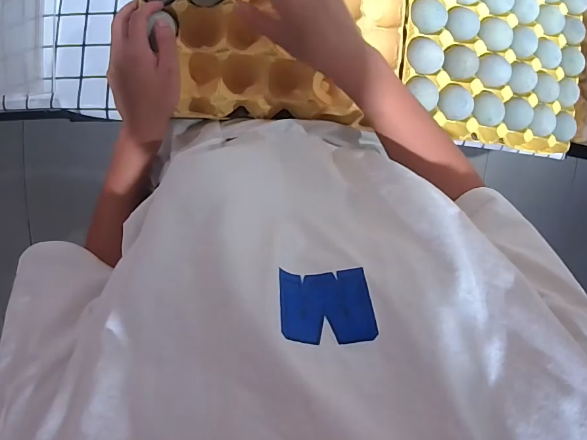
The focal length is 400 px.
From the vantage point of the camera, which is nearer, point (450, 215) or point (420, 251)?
point (420, 251)

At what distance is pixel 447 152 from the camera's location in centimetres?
35.5

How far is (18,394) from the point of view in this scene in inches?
7.12

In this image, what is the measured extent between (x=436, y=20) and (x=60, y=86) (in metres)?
0.461

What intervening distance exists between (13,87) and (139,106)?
9.20 inches

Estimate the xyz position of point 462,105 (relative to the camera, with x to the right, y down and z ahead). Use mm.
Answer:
(195, -131, 425)

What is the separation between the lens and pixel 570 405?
0.514 feet

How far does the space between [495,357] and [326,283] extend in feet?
0.345

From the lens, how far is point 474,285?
222 mm

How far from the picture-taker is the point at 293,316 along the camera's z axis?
0.684 feet

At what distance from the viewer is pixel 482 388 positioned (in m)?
0.175

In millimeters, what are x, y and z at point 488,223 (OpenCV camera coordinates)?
(168, 4, 320)

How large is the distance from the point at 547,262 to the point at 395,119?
0.587ft

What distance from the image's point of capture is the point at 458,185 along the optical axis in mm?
355

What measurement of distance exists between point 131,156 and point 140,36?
0.117 meters

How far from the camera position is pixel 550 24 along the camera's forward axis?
41.7 centimetres

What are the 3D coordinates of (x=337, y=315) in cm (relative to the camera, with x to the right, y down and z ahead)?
(2.3, 5.1, 21.2)

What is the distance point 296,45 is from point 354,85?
2.39 inches

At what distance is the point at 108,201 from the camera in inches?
14.61
